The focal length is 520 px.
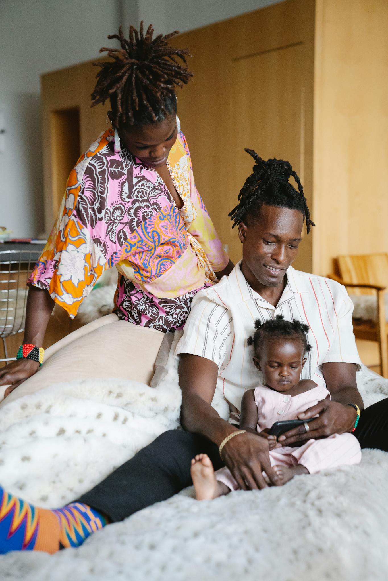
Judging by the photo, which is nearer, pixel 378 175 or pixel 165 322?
pixel 165 322

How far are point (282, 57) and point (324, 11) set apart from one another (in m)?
0.38

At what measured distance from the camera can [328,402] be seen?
51.1 inches

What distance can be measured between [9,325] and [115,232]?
1.48 m

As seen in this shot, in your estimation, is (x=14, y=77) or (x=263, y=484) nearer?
(x=263, y=484)

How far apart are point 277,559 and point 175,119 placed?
1075 millimetres

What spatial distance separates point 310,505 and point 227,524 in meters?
0.17

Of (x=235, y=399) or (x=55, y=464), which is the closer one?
(x=55, y=464)

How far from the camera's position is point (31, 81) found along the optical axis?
606 cm

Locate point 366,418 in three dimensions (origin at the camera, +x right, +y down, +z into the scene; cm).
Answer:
(46, 34, 138)

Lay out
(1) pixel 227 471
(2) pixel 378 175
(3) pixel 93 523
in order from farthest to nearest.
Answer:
1. (2) pixel 378 175
2. (1) pixel 227 471
3. (3) pixel 93 523

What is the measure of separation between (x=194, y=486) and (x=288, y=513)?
0.22m

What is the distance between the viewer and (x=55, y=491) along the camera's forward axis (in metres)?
1.05

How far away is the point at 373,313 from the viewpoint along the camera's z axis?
3377 millimetres

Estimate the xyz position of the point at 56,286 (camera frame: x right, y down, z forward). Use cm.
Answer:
(-36, -1, 136)

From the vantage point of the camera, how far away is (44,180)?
5848 mm

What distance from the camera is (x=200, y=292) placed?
157 centimetres

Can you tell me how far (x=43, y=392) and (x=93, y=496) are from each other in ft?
0.98

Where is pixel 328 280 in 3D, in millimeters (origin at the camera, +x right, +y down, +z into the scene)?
(408, -31, 1567)

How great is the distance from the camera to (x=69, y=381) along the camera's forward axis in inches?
51.8

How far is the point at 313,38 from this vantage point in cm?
342

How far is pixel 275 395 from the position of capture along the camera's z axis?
4.46ft

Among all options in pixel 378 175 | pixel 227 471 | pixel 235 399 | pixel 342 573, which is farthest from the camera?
pixel 378 175
